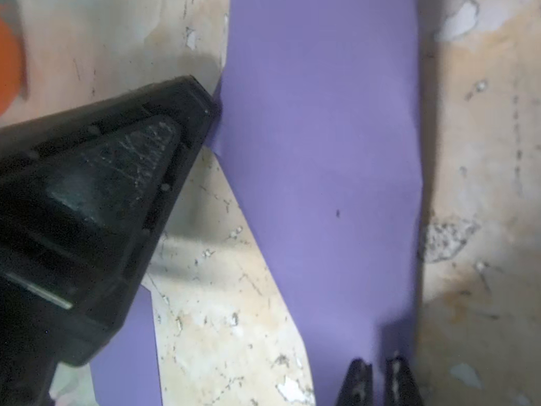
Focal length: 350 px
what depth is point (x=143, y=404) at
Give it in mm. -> The distance from the camera to point (x=143, y=404) is 269 millimeters.
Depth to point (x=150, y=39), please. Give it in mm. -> In camera coordinates, point (x=150, y=39) has a depth of 175 millimeters.
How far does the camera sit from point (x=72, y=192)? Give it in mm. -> Measured from the camera, point (x=72, y=192) is 117 millimeters away.
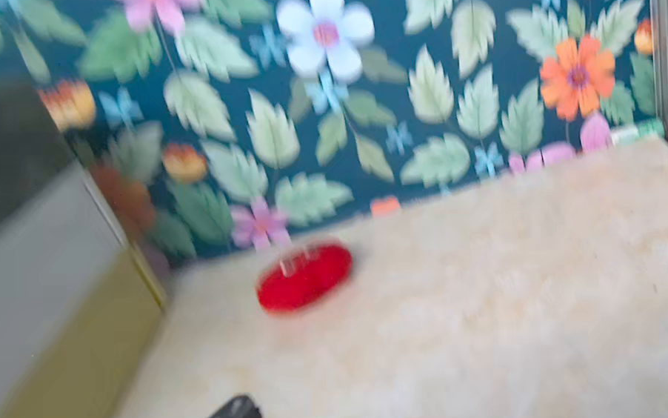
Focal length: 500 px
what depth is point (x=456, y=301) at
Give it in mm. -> The distance from the camera to point (x=456, y=301) is 412 millimeters.
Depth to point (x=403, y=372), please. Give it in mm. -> In camera coordinates, point (x=403, y=372) has a depth of 379 millimeters.
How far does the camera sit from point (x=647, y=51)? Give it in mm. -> Measured from the camera, point (x=647, y=51) is 474 millimeters away.
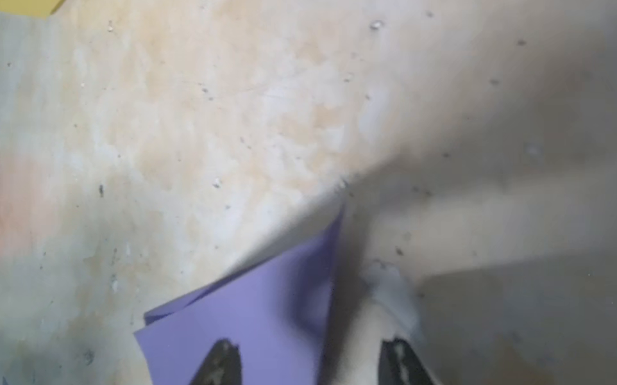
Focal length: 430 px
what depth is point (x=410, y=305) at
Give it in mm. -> The distance from the camera to point (x=410, y=305) is 110 millimeters.
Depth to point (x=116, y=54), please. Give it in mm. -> In camera coordinates, point (x=116, y=54) has a depth of 213 millimeters.
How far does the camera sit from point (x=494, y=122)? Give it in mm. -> Measured from the camera, point (x=494, y=122) is 92 millimeters away.
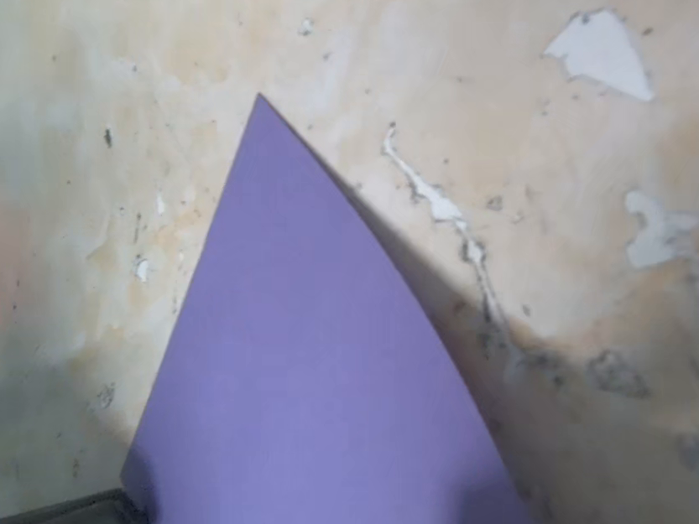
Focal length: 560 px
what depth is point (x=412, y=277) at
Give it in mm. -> The distance from the camera to point (x=412, y=277) is 120 millimeters.
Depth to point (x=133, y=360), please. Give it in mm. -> In camera coordinates, point (x=133, y=360) has a depth of 213 millimeters.
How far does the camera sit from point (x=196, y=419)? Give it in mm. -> Measured from the camera, point (x=196, y=419) is 182 millimeters away.
